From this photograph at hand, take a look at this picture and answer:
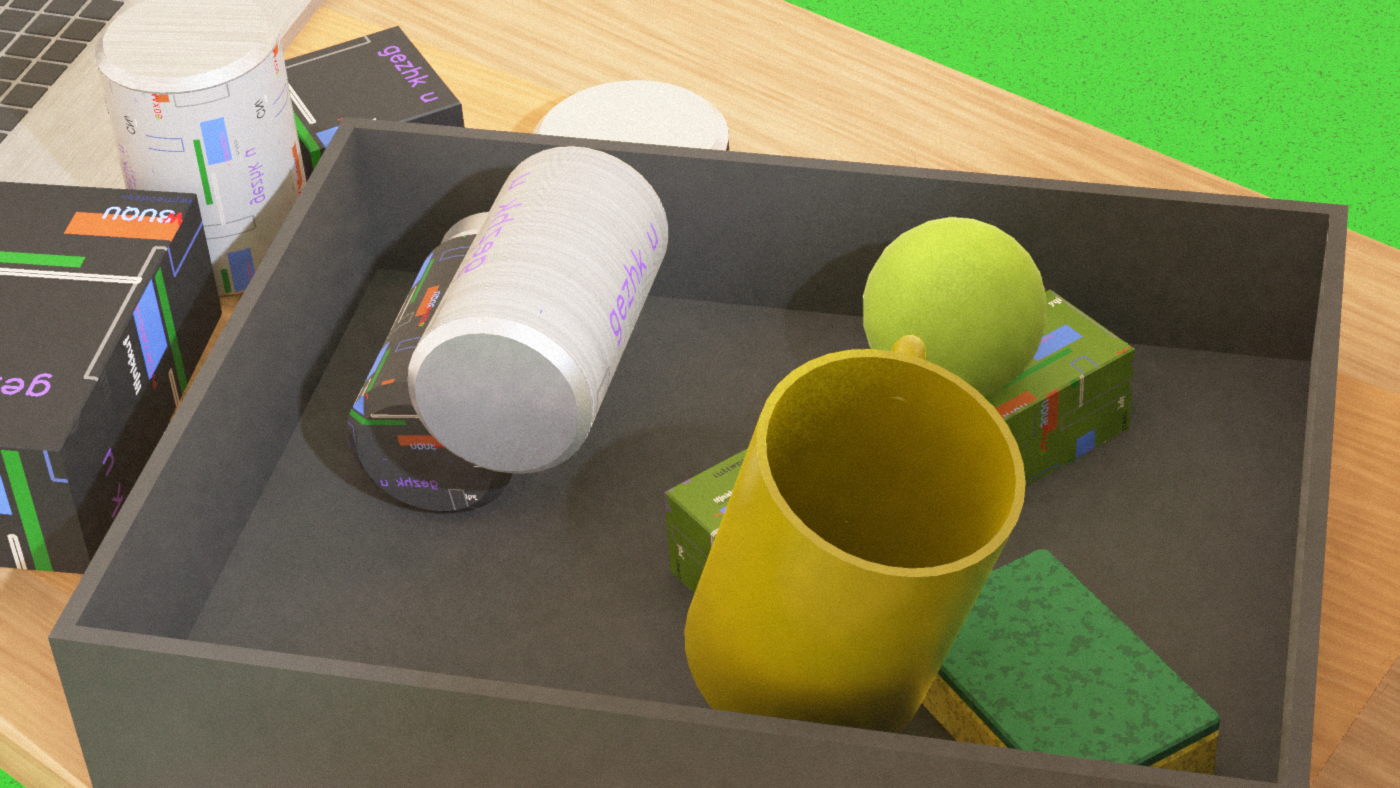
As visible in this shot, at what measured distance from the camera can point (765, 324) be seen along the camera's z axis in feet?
3.528

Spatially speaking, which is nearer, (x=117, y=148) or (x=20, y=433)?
(x=20, y=433)

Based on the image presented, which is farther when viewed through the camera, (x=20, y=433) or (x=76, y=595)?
(x=20, y=433)

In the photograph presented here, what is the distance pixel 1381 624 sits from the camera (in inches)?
36.74

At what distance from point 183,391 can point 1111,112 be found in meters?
1.620

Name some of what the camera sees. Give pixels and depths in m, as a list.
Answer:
- mug [875,497]: 0.873 m
- can [540,311]: 0.896 m

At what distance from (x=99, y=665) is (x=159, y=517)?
7.5 centimetres

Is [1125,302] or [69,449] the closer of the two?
[69,449]

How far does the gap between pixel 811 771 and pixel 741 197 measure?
1.002 feet

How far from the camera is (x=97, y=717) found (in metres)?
0.878

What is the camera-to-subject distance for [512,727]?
834 millimetres

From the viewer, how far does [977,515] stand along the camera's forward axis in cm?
83.3

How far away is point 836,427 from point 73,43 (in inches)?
21.83

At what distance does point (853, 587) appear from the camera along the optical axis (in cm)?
77.7

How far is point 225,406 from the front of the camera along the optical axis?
967 millimetres

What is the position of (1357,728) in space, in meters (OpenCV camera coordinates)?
(0.223, 0.114, 0.898)

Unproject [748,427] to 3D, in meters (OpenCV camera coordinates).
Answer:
(0.019, 0.013, 1.027)

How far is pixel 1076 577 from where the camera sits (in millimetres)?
955
